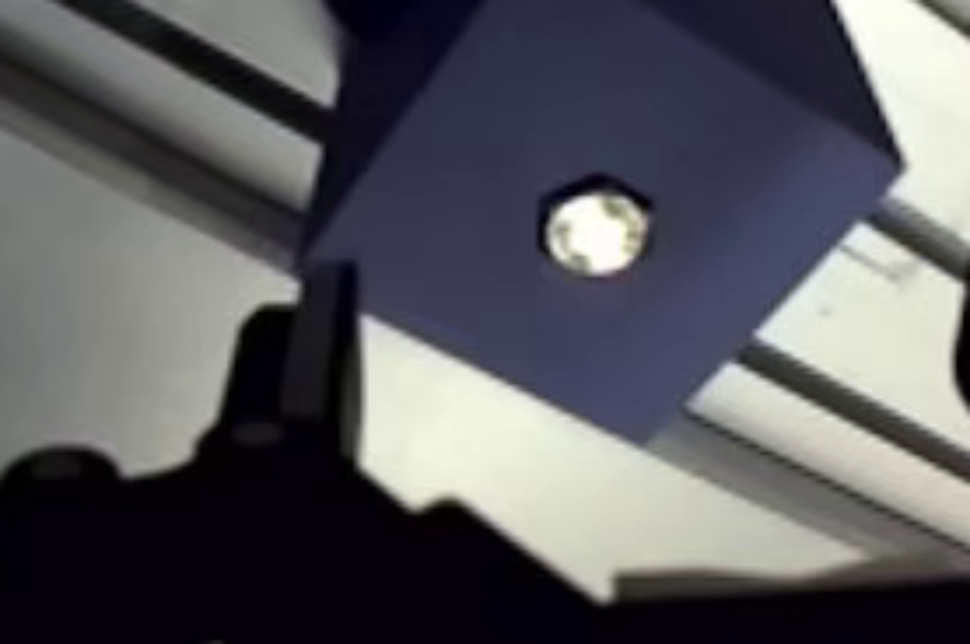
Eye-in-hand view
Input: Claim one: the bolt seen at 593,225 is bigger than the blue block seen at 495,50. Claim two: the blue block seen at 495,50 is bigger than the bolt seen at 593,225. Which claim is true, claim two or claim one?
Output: Claim two.
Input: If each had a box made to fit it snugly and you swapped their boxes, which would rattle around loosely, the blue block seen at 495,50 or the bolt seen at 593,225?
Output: The bolt.
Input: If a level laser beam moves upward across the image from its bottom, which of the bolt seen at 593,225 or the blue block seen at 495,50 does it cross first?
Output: The bolt.
